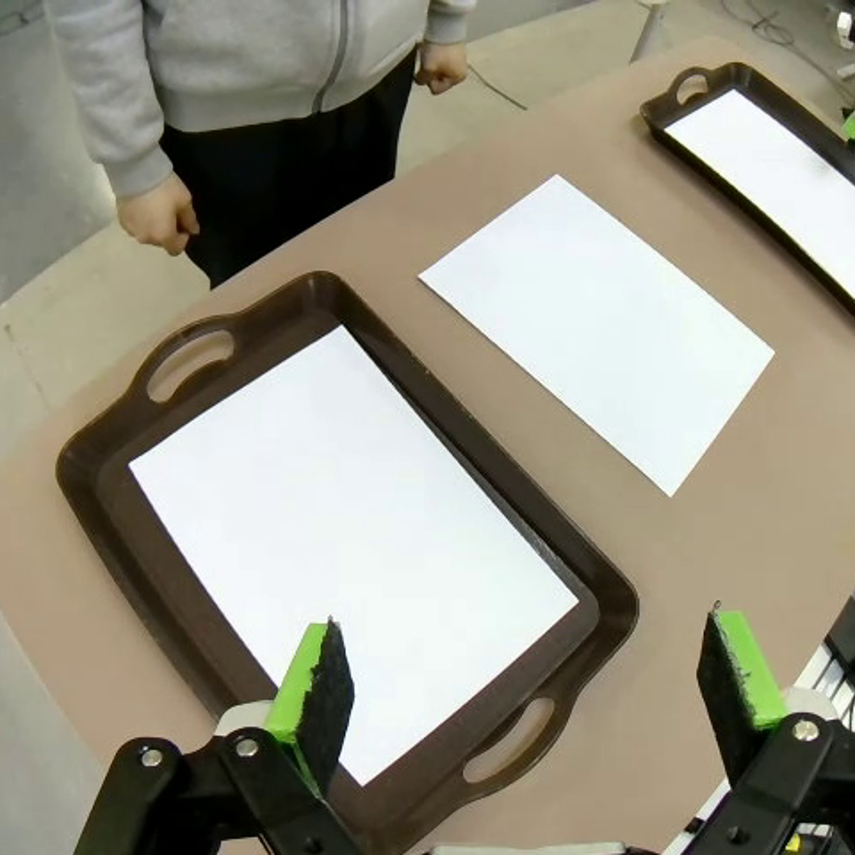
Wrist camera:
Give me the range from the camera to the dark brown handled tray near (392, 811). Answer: 39 cm
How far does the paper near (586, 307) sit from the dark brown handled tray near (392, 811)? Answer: 46 cm
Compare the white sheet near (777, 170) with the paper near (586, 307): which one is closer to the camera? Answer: the paper
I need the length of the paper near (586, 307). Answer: 29 cm
